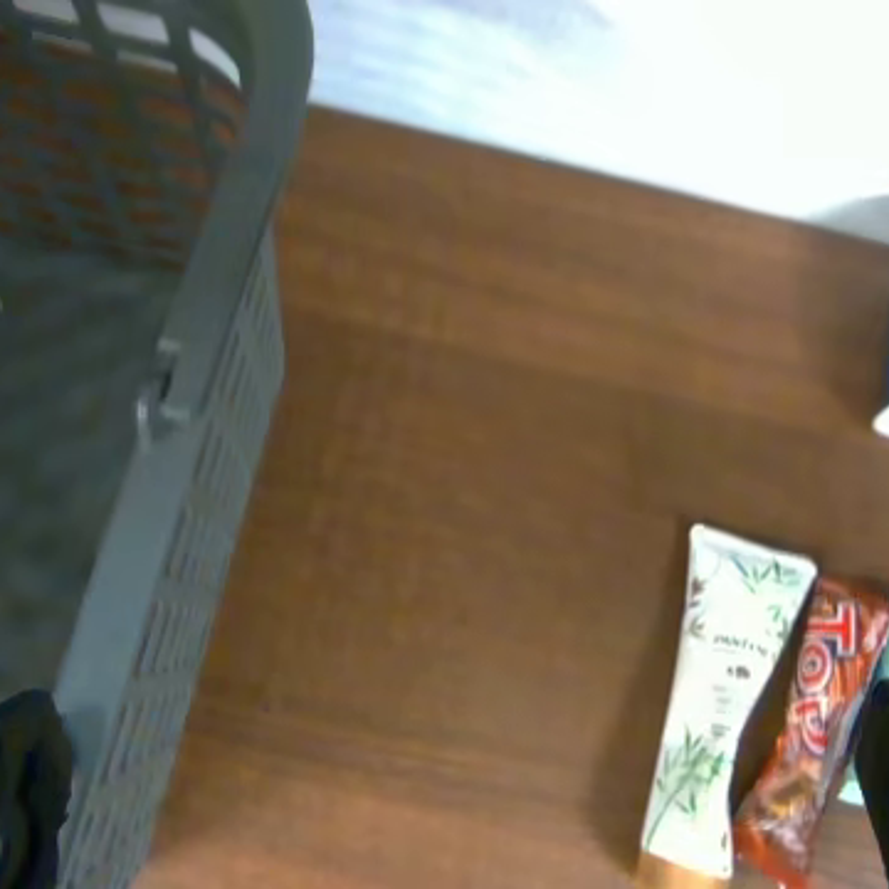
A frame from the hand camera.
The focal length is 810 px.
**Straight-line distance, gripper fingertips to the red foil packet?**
44.7 centimetres

